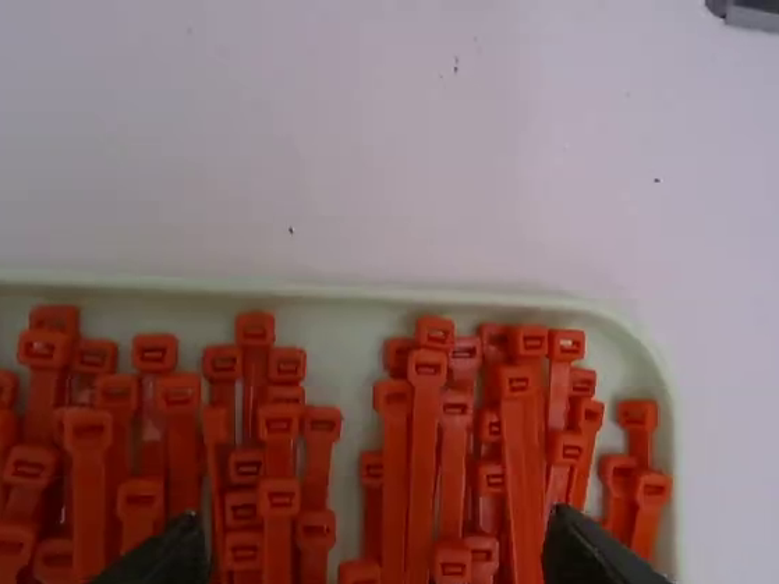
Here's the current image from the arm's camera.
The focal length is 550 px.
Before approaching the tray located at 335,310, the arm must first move 1.0 cm left and 1.8 cm up.
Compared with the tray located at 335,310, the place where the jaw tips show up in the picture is lower.
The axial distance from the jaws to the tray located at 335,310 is 5.9 cm.
